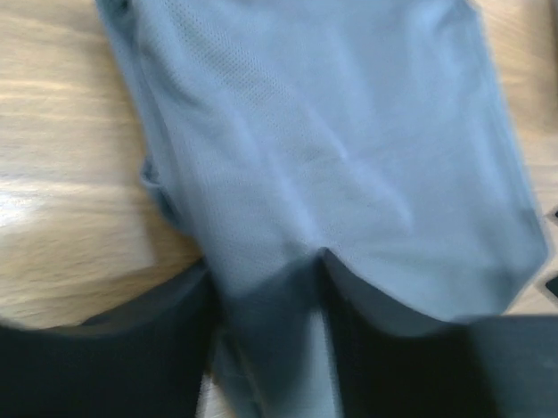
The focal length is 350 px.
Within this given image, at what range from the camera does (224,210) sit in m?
0.123

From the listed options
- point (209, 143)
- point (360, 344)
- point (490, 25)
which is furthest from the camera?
point (490, 25)

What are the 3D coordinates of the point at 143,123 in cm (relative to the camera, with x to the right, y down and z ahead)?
(-4.8, -3.1, 12.5)

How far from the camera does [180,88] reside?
121 millimetres

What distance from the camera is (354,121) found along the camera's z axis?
18.4 centimetres

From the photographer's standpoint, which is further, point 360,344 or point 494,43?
point 494,43

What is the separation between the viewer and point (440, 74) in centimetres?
23.2

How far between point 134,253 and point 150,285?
14 mm

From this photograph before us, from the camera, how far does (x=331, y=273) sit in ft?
0.372

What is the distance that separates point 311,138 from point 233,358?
0.330 ft

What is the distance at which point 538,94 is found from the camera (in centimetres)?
34.4

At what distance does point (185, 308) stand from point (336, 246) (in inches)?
3.59

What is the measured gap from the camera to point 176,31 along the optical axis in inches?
4.89

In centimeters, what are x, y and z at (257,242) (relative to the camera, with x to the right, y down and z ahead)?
(-0.8, 1.2, 12.7)

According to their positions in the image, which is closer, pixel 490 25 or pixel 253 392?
pixel 253 392

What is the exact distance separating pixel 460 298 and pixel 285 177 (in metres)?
0.151

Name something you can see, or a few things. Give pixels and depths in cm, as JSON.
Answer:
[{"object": "grey shirt", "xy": [335, 172], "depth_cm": 17.0}]

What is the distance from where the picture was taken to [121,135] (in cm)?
13.7
